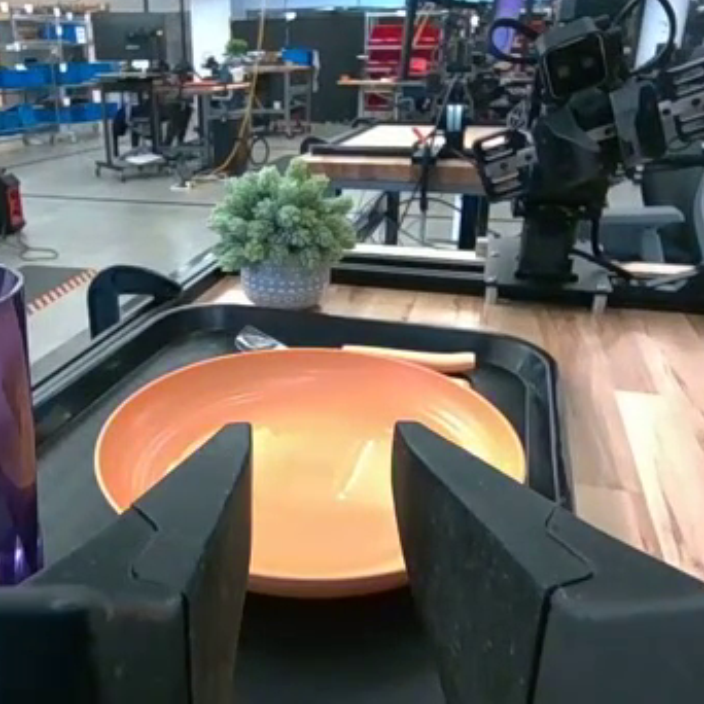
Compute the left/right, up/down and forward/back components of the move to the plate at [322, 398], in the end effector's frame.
right 27 mm / down 151 mm / forward 348 mm
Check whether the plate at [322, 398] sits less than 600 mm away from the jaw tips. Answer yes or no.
yes
